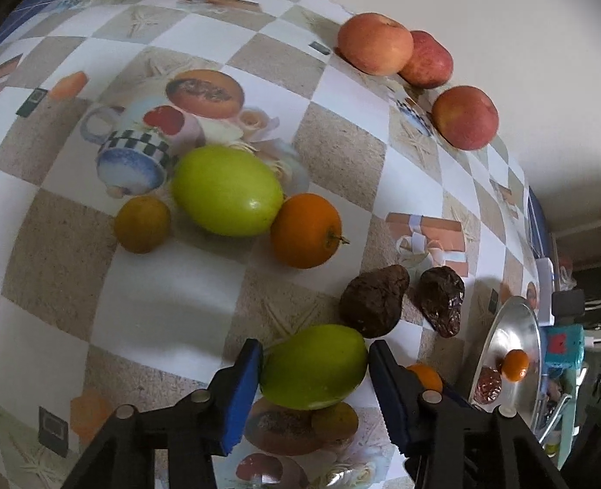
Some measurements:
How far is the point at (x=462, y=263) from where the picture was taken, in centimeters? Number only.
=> 20.1
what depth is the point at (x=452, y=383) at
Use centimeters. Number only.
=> 17.4
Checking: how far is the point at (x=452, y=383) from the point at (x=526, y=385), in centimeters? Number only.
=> 18.7
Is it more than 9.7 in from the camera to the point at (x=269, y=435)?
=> no
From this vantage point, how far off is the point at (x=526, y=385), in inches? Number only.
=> 8.6
